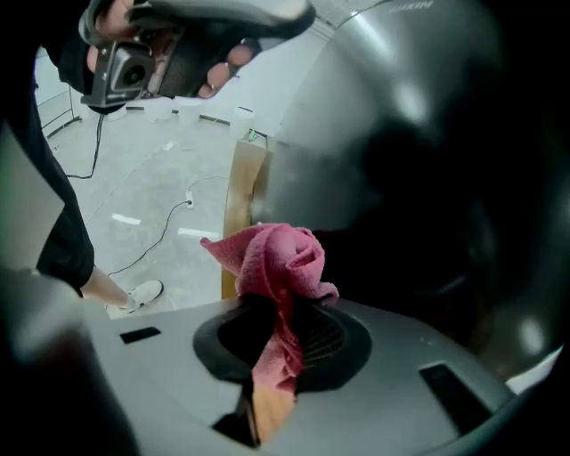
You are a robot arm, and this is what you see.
Distance between point (x=269, y=125) and point (x=252, y=166) please
[m] Format: JSON
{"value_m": 2.99}
What's the z-distance of point (x=205, y=261) from the camera in m? Format: JSON
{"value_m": 0.88}
Distance from camera: which is greater, point (x=252, y=166) or point (x=227, y=162)? Format: JSON
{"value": "point (x=227, y=162)"}
From the camera, how far is point (x=220, y=119) in m? Format: JSON
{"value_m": 2.37}
Can you tell how far point (x=257, y=115) is from the camera in m? Format: JSON
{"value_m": 2.43}
